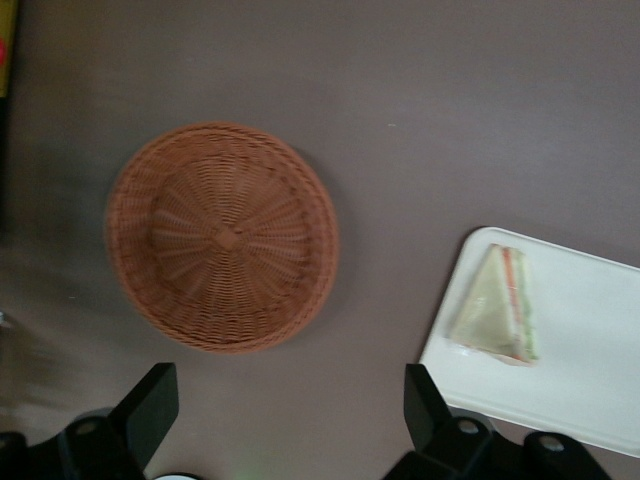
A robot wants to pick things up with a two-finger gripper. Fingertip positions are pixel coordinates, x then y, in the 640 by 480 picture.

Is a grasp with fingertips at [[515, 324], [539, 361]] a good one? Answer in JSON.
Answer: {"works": true}

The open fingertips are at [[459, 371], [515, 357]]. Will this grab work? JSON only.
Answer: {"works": false, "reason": "slips"}

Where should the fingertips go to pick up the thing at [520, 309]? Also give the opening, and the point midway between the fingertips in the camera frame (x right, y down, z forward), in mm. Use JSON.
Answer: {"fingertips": [[483, 355], [553, 339]], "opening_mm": 86, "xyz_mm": [240, 126, 473]}

